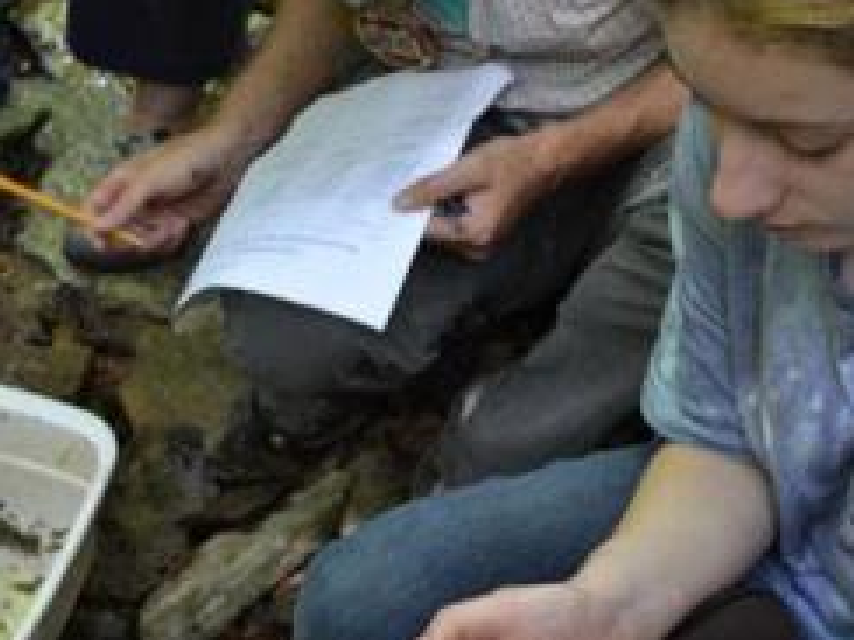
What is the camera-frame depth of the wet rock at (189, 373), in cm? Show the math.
Edge pixels: (205, 303), (205, 444)
True span across the view ≈ 20.6 cm
Span in the image = 444 − 303 = 141 px
Focal length ≈ 1860 px
Depth = focal length × true span ÷ span in the image = 1860 × 20.6 ÷ 141 = 271.7 cm
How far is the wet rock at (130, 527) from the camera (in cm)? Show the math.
Edge pixels: (159, 452), (127, 605)
True span across the view ≈ 21.4 cm
Span in the image = √((159 − 127)² + (605 − 452)²) = 156 px
Depth = focal length × true span ÷ span in the image = 1860 × 21.4 ÷ 156 = 255.2 cm
